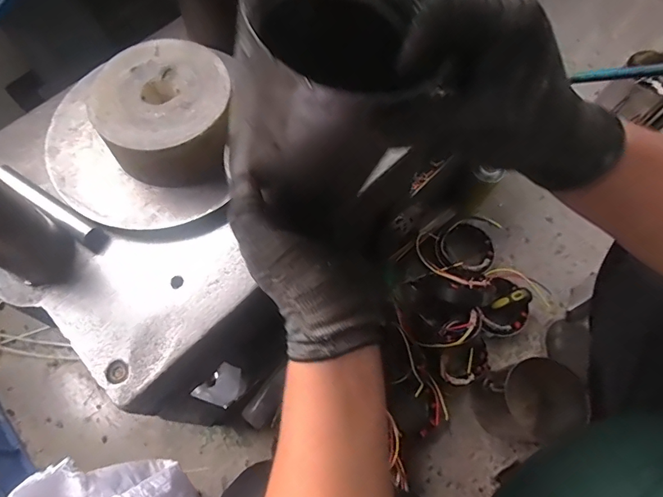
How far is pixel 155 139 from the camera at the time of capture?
1.348 feet

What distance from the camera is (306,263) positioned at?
0.283 metres

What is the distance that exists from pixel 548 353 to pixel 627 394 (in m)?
0.356

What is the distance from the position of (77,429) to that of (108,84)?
66.2cm

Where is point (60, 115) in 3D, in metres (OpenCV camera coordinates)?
(-0.329, -0.162, 0.502)

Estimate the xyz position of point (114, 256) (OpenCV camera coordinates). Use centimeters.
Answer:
(-23.8, 0.9, 46.5)

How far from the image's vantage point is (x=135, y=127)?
16.32 inches

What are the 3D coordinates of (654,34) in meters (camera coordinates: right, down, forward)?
(0.873, -0.584, 1.253)

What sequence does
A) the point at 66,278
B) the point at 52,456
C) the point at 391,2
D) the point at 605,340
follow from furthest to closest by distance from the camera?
the point at 52,456 → the point at 605,340 → the point at 66,278 → the point at 391,2

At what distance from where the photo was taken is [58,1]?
1.968 ft

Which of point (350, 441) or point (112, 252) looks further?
point (112, 252)

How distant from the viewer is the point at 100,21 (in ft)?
2.059

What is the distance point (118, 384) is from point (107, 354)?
0.032 metres

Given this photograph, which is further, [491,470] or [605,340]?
[491,470]

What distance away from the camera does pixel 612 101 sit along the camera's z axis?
1.057 metres

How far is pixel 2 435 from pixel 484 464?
844mm

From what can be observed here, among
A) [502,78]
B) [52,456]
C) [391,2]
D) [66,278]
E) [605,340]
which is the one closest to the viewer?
[502,78]

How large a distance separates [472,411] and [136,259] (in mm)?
653

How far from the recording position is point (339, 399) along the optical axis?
0.943ft

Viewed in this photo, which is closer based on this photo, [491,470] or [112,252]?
[112,252]

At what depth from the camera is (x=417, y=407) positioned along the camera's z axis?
0.791 metres

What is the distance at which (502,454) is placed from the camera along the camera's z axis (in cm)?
81.2

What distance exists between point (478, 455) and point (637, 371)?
40.0cm
